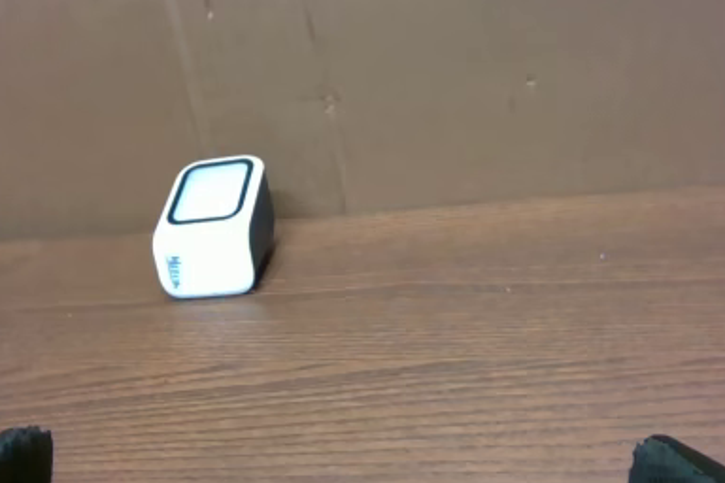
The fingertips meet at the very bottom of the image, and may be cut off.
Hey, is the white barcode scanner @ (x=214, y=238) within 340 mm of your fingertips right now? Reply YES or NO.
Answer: NO
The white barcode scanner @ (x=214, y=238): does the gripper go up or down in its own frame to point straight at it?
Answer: down
